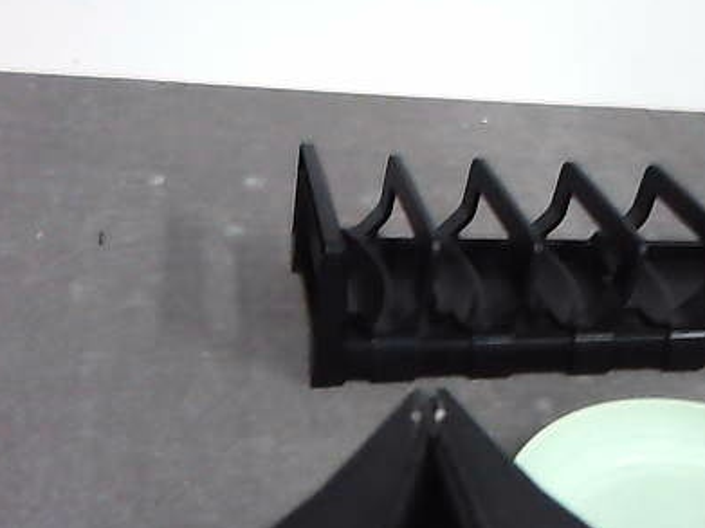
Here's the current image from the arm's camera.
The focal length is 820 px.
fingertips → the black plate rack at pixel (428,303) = 308 millimeters.
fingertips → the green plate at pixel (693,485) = 280 millimeters.
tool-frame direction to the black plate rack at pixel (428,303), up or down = Down.
